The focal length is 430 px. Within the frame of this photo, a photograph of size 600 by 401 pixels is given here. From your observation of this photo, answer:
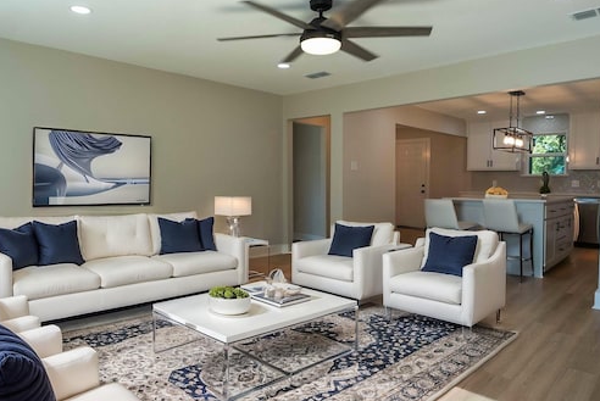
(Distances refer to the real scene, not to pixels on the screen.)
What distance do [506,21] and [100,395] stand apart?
13.4 ft

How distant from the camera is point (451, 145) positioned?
10335mm

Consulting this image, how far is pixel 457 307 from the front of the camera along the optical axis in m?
3.37

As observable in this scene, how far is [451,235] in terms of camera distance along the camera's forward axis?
3.94 metres

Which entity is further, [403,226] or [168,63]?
[403,226]

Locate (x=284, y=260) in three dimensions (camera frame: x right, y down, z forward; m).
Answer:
(-0.23, 0.88, 6.40)

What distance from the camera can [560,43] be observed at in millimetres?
4363

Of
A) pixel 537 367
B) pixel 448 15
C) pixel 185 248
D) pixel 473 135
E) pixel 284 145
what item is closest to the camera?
pixel 537 367

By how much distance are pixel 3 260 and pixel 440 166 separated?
30.0 feet

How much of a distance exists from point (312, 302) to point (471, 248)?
1547mm

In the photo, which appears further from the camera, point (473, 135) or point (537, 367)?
point (473, 135)

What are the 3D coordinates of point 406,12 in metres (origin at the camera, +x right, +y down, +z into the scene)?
(0.88, -1.56, 3.60)

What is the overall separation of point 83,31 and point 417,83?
12.5ft

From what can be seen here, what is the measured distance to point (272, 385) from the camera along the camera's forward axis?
8.44 ft

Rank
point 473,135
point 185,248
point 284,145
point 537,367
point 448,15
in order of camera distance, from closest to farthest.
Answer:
point 537,367
point 448,15
point 185,248
point 284,145
point 473,135

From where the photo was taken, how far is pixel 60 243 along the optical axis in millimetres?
3756

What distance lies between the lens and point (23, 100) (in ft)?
14.1

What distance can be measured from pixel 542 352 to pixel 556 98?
544 cm

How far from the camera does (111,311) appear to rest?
3.83 m

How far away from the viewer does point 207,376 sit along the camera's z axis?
2.68 metres

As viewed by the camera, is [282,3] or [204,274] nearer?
[282,3]

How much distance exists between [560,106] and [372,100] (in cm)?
420

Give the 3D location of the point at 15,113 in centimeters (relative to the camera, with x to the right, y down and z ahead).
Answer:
(-288, -88, 425)
